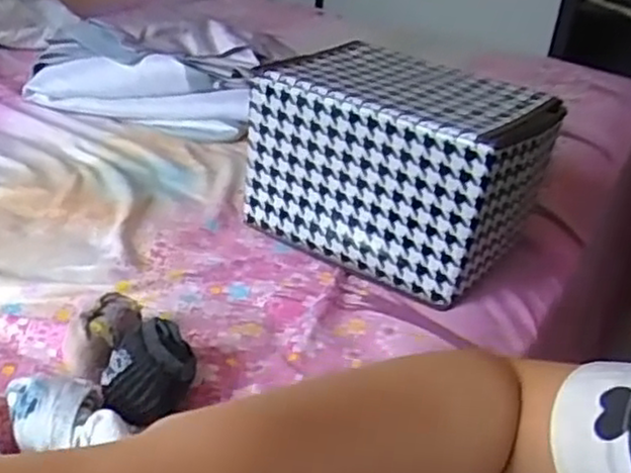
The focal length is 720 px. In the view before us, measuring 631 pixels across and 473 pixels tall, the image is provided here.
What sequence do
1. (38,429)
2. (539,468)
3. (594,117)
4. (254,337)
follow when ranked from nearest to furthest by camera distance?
(539,468)
(38,429)
(254,337)
(594,117)

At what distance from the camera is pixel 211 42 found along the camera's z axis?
112.6 cm

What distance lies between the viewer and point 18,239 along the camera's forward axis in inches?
28.57

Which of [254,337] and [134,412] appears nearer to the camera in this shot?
[134,412]

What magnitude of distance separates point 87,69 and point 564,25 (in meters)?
2.072

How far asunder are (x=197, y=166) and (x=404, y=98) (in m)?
0.313

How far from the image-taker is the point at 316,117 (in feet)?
2.333

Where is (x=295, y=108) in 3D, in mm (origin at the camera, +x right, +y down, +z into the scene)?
(-19, -127, 720)

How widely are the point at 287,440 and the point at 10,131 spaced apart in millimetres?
836

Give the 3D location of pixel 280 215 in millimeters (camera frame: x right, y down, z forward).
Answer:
(-37, -22, 762)

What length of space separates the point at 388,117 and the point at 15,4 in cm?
98.8

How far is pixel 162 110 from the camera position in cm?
102.8

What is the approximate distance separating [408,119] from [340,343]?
0.701ft

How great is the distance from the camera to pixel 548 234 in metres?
0.834

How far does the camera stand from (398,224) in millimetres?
686

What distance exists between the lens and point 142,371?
1.648ft

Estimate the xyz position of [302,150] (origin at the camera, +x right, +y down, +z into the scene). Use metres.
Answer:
(-0.013, -0.087, 0.729)

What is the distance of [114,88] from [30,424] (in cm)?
65.9

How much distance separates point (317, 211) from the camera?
2.408ft

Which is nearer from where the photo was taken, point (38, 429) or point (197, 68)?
point (38, 429)

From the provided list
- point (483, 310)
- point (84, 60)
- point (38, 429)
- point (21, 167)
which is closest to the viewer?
point (38, 429)

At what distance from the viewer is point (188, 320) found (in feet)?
2.051

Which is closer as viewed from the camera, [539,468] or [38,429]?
[539,468]
